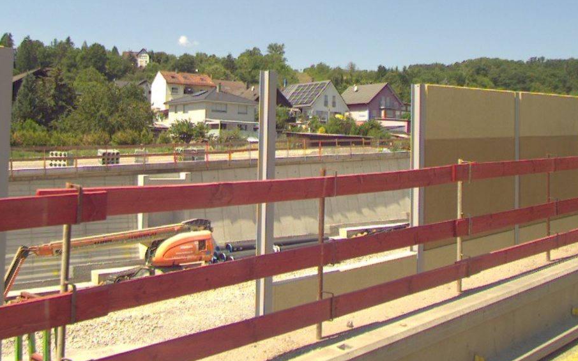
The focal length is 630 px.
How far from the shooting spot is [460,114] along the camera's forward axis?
1635 centimetres

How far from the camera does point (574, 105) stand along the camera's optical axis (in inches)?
849

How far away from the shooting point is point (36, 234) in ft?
97.7

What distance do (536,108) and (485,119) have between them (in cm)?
315

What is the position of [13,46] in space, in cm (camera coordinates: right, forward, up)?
(-361, 783, 167)

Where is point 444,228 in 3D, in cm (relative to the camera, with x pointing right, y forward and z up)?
(360, 1583, -106)

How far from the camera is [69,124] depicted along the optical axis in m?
67.5

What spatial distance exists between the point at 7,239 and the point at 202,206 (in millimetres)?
11965

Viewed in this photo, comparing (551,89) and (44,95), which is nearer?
(551,89)

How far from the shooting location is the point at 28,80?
236 feet

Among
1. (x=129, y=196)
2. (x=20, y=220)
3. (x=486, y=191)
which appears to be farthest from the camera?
(x=129, y=196)

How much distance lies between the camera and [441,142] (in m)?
15.7

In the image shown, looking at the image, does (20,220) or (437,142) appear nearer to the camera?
(437,142)

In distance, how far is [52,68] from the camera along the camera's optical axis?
2947 inches

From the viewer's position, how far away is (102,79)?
217 feet

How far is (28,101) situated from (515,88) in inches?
2546

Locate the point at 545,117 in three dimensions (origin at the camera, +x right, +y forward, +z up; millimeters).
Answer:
(7560, 19997, 1856)

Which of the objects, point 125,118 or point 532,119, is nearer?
point 532,119

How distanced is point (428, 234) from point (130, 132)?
50.6m

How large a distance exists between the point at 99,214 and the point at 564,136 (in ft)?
71.8

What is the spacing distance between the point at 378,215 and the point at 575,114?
29.5 m

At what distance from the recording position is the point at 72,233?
1227 inches

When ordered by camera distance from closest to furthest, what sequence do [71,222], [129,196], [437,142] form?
[437,142], [71,222], [129,196]
